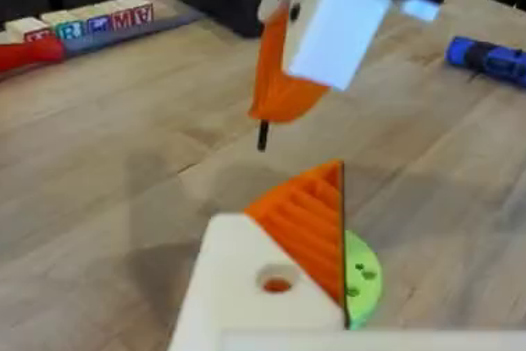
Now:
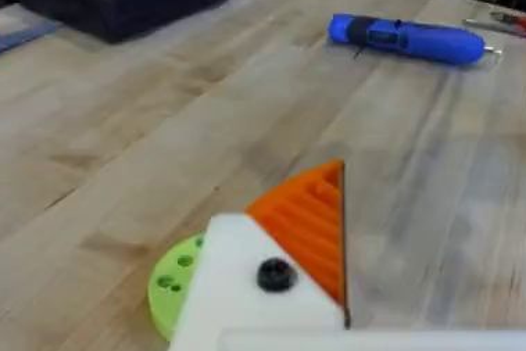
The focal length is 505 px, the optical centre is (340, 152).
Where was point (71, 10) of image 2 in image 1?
[216, 4]
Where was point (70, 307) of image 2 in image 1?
[182, 263]
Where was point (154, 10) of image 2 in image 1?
hidden
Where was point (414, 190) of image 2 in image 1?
[513, 220]
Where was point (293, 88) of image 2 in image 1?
[405, 101]
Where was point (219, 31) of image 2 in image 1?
hidden
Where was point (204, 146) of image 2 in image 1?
[315, 142]
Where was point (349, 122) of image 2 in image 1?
[455, 142]
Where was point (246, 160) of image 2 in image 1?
[352, 162]
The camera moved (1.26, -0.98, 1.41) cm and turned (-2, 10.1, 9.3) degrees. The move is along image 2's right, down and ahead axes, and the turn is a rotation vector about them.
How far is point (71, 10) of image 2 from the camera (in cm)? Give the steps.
Same point in image 1: (216, 4)
Lens distortion: small
With the camera's turn undone = (216, 4) rotated by (2, -10.1, -9.3) degrees = (88, 5)
Parallax in x = 88 - 71 = 17 px
Pixels from centre = 88 - 340 = -252 px
Depth = (focal length × move right - pixels from centre × move ahead) / parallax = (505 × 1.26 - (-252) × 1.41) / 17 = (636.3 - (-355.32)) / 17 = 991.62 / 17 = 58.3 cm
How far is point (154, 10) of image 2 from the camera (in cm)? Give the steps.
Same point in image 1: hidden, so can't triangulate
Depth by eye ≈ 61.8 cm
